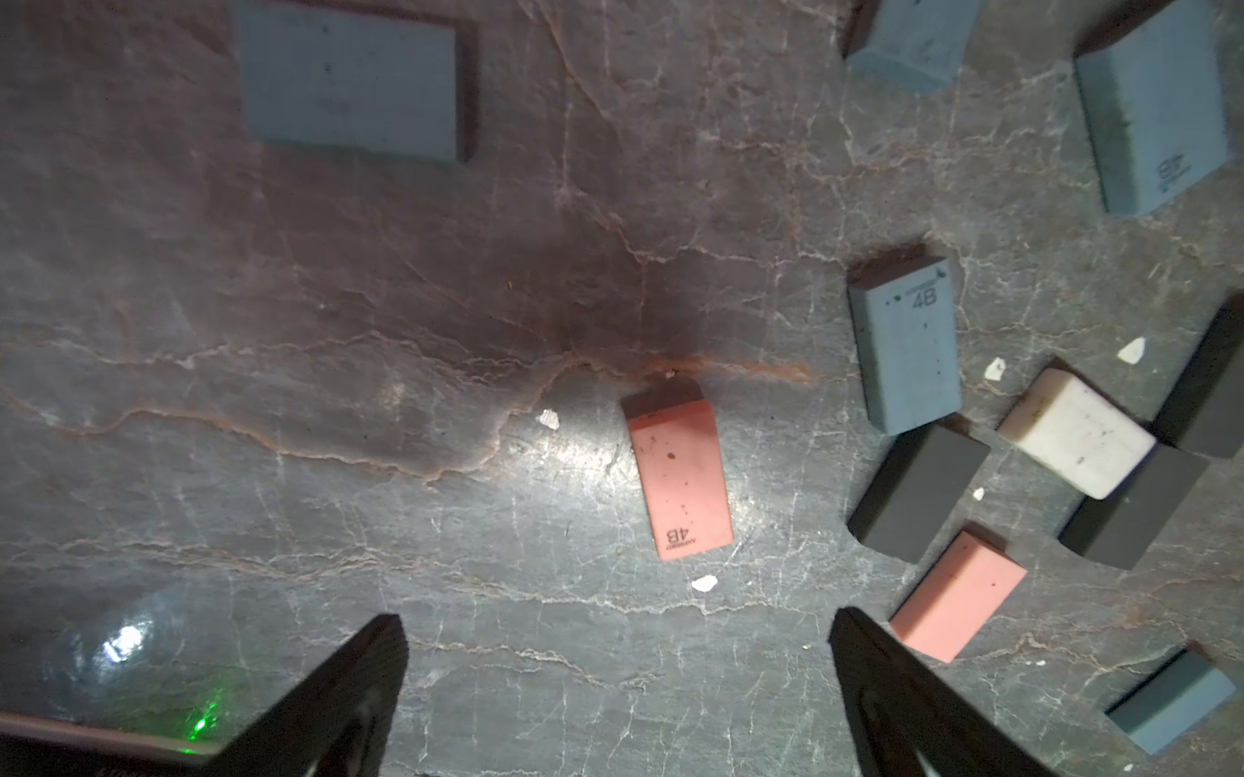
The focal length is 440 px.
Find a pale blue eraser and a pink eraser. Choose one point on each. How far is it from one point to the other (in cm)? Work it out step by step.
Pale blue eraser: at (909, 39), depth ≈ 10.1 cm
Pink eraser: at (974, 575), depth ≈ 15.5 cm
Offset across the image ≈ 15.1 cm
Depth offset = 15.5 - 10.1 = 5.4 cm
Total distance = √(offset across the image² + depth offset²) = √(15.1² + 5.4²) = 16.0 cm
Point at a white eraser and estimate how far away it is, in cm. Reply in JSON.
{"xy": [1064, 425], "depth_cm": 13.8}
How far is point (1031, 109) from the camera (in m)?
0.118
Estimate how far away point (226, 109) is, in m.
0.101
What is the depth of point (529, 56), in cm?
10.4
